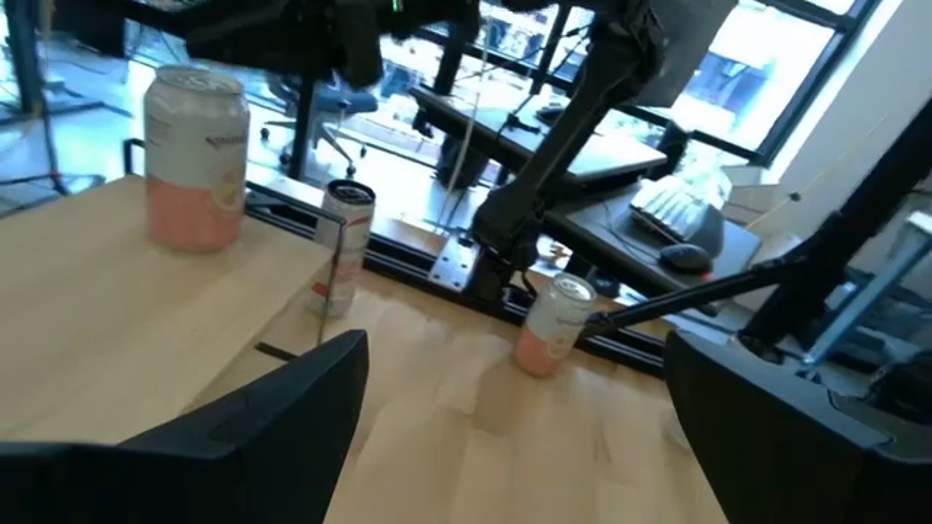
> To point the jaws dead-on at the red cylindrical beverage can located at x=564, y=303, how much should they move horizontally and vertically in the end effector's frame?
right by 9.7 cm; down by 17.0 cm
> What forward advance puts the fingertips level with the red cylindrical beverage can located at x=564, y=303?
40.1 cm
